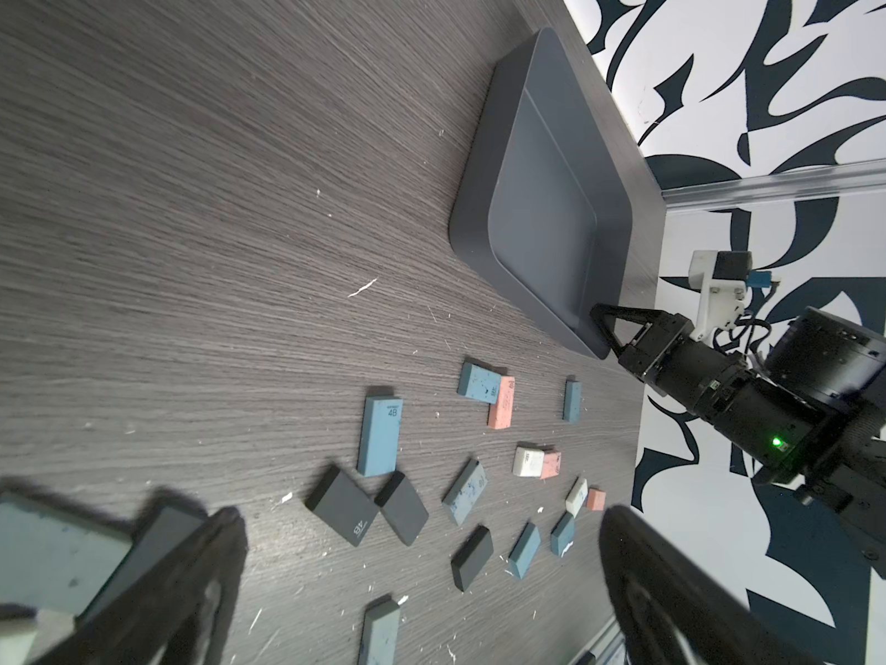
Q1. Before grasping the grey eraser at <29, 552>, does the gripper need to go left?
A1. yes

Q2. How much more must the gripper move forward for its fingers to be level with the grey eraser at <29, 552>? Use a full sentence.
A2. The approach-axis offset between the TCP and the grey eraser at <29, 552> is 0.016 metres.

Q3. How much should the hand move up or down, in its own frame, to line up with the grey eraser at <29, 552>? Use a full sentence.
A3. For the arm to point straight at the grey eraser at <29, 552>, its up/down shift in gripper coordinates is 0.034 metres down.

